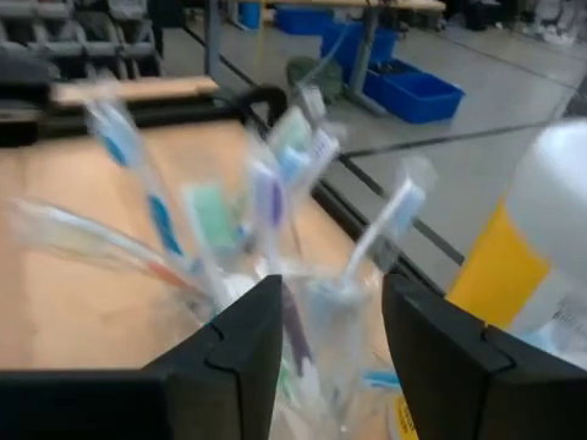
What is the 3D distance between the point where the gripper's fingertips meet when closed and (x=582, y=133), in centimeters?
15.4

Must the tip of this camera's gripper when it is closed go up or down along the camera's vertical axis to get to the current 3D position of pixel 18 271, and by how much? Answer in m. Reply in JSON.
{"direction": "down", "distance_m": 0.026}

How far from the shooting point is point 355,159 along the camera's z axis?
2347 mm

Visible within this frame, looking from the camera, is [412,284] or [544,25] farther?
[544,25]

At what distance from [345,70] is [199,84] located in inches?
106.87

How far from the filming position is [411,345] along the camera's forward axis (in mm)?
85

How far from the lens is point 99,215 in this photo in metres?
0.41

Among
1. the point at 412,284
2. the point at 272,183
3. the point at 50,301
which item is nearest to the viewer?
the point at 412,284

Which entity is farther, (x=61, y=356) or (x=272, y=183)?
(x=61, y=356)

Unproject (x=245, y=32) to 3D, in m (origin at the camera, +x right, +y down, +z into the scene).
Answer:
(-0.510, -1.976, 4.153)

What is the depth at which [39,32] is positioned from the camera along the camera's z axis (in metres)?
1.71

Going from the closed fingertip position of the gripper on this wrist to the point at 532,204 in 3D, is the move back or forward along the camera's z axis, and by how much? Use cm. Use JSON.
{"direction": "forward", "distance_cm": 3.6}

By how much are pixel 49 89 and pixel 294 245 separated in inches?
10.49

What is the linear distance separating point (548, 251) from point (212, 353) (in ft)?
0.42

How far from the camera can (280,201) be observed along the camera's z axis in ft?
0.62

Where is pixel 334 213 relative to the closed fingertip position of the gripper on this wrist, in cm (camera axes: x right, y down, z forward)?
(3.6, -2.7, 34.2)

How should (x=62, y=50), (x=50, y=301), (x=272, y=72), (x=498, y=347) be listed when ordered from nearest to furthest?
(x=498, y=347)
(x=50, y=301)
(x=62, y=50)
(x=272, y=72)

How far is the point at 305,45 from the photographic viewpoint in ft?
13.11

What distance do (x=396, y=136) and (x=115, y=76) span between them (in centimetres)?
175.3

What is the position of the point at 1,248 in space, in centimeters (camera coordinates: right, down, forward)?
(-26.5, 2.6, 35.5)

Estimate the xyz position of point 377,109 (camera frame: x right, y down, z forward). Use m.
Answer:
(0.623, -0.825, 2.947)

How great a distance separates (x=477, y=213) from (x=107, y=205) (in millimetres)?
2035

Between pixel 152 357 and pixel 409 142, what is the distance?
2.56 meters

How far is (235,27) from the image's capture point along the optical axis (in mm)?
4270

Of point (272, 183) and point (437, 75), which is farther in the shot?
point (437, 75)

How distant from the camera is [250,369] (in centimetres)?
6.3

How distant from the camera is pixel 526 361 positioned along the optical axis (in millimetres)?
60
